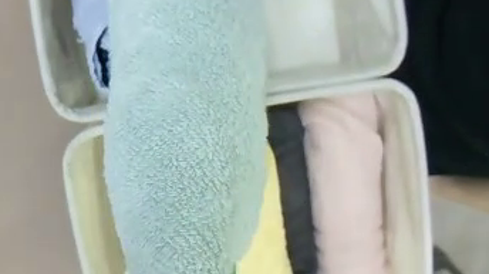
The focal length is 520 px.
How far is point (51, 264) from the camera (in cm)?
53.9
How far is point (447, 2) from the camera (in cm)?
50.3
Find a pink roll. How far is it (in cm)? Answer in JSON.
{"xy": [341, 139], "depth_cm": 44.0}
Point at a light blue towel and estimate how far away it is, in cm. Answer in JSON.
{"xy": [184, 131], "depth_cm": 12.3}
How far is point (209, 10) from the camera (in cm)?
13.0
